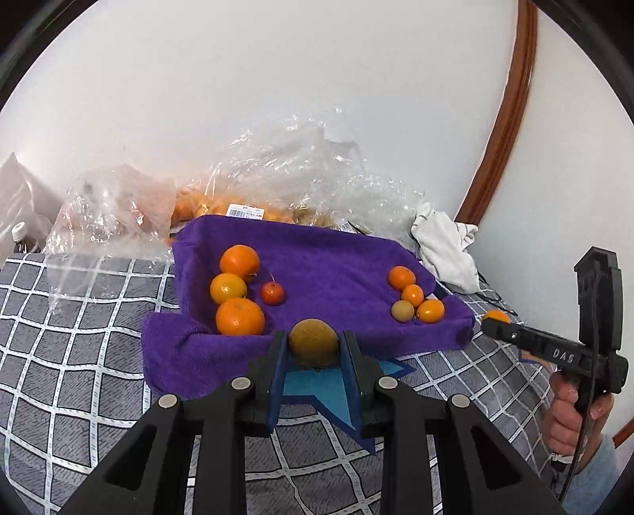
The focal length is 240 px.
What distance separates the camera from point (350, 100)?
37.5 cm

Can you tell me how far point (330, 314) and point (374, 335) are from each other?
0.221ft

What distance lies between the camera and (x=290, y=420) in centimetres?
15.2

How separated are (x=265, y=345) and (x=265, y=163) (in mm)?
335

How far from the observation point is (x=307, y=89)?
34.2 centimetres

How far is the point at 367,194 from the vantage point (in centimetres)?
45.6

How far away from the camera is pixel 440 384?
0.703 ft

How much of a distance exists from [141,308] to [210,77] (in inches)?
14.43

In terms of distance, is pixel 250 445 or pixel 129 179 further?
pixel 129 179

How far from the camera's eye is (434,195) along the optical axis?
1.935ft

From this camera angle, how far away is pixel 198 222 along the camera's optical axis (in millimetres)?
278

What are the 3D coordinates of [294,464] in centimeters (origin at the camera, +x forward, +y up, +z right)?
(12.2, -12.3, -1.3)

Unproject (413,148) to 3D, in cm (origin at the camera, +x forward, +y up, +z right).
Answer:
(48.2, 29.7, 23.4)

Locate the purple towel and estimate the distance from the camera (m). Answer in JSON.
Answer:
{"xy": [328, 273], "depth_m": 0.328}

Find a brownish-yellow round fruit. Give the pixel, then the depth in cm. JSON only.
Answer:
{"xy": [312, 341], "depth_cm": 11.4}

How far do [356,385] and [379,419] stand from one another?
0.016 m

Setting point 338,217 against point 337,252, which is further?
point 338,217

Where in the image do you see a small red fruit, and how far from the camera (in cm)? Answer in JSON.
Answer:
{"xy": [273, 293], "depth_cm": 23.7}

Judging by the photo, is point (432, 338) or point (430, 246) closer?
point (432, 338)

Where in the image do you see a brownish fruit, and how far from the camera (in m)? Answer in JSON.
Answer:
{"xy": [402, 310], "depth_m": 0.274}

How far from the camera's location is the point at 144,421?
2.01 inches
